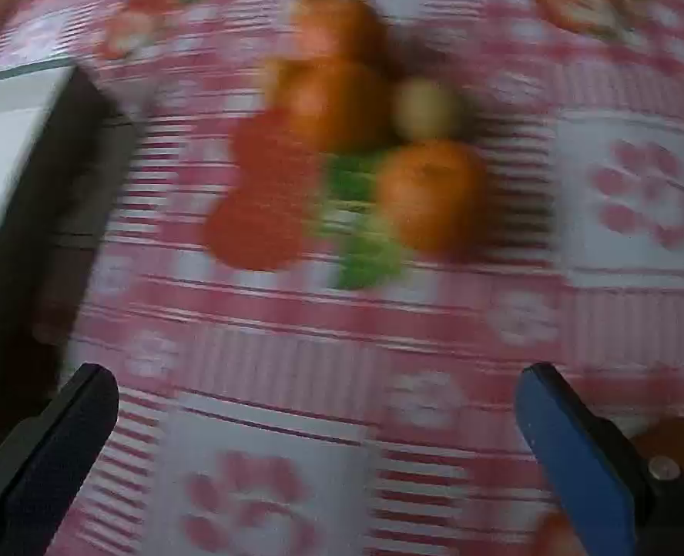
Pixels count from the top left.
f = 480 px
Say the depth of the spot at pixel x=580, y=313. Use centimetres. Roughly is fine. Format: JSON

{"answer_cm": 14}

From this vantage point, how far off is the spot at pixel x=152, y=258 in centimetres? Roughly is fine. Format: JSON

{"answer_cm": 18}

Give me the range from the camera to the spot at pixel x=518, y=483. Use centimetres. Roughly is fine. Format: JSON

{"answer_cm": 13}

